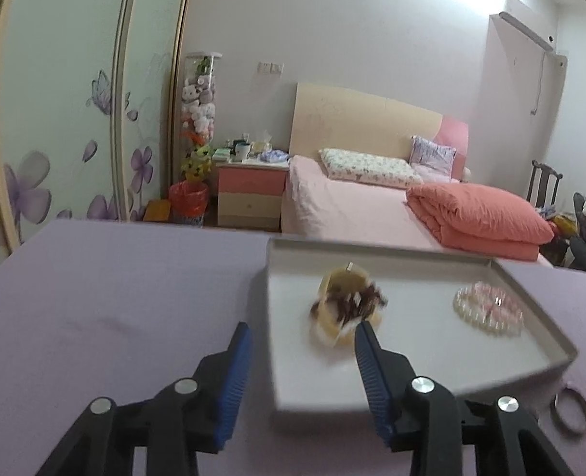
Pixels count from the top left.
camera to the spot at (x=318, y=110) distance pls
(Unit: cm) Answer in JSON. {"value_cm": 198}
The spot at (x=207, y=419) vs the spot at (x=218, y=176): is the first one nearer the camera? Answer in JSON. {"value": true}
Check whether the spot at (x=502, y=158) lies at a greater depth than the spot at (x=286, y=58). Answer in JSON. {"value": true}
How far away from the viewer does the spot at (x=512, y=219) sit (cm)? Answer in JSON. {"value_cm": 110}
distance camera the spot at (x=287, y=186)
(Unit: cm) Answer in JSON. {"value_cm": 182}
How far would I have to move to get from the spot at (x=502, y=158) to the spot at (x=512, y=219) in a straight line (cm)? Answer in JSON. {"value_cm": 169}
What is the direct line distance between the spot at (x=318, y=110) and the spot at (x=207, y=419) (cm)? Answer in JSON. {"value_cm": 216}
